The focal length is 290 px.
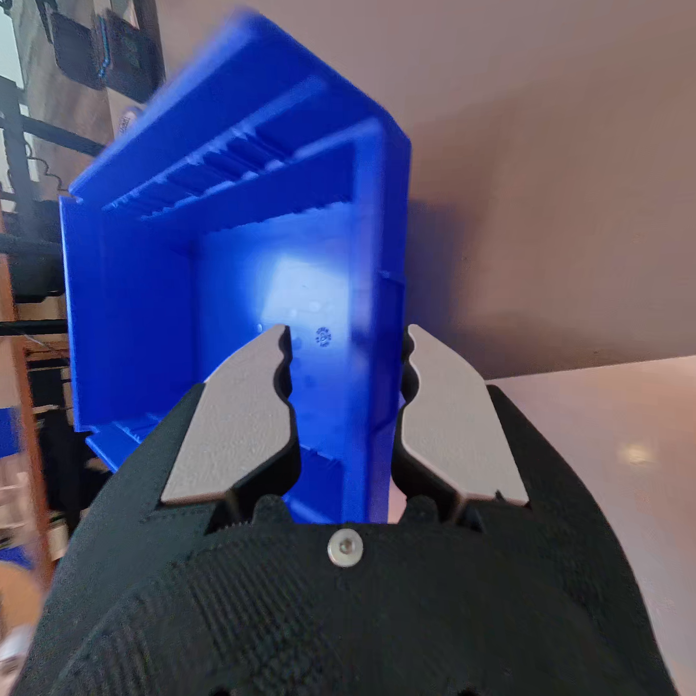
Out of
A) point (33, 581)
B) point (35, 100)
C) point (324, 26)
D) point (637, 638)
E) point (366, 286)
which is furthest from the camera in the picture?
point (35, 100)

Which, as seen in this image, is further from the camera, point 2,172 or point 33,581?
point 2,172

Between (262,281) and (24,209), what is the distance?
5.662ft

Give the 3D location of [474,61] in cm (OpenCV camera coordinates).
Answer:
(6.6, -14.8, 15.1)

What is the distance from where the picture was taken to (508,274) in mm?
151

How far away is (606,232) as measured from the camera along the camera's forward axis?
12.8 centimetres

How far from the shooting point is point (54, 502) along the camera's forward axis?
47.25 inches

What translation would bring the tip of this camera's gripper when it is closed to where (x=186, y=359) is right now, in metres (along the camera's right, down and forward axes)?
(-0.181, 0.022, 0.183)

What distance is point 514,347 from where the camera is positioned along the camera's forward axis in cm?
15.3

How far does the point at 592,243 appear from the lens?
0.431 ft

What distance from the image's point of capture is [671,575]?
0.125 metres

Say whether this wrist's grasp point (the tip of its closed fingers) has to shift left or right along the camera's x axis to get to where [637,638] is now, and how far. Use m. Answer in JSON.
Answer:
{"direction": "right", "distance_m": 0.044}

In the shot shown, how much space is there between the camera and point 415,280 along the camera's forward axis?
0.591 ft

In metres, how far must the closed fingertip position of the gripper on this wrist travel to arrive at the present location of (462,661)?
0.118

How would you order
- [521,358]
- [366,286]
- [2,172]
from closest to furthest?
[366,286] → [521,358] → [2,172]

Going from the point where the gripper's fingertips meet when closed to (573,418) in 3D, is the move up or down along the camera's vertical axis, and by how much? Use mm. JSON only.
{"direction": "down", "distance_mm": 43}

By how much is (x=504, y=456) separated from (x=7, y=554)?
2092mm

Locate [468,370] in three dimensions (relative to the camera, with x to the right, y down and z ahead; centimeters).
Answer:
(4.0, 0.8, 9.8)

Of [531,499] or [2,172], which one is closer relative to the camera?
[531,499]

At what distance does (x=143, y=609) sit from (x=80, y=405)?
0.304 metres

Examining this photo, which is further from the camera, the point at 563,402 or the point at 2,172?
the point at 2,172

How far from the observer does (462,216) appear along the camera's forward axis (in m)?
0.161

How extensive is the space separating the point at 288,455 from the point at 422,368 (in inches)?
2.04

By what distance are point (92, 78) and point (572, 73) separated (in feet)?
1.828

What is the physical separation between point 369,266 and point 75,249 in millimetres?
278

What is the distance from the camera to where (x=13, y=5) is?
324.0 cm

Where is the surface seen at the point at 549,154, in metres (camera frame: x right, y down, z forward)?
(0.094, -0.091, 0.137)
